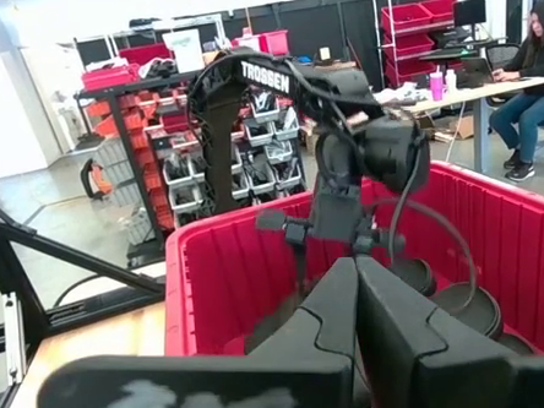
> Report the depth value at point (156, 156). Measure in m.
Approx. 2.482 metres.
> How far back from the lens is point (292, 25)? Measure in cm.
Approx. 459.5 centimetres.
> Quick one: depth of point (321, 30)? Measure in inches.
Approx. 182.7 inches.
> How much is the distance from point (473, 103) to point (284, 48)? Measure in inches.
Approx. 66.1 inches.
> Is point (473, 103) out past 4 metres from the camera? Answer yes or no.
No.
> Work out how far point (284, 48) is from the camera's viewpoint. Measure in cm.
Approx. 222.6 centimetres.
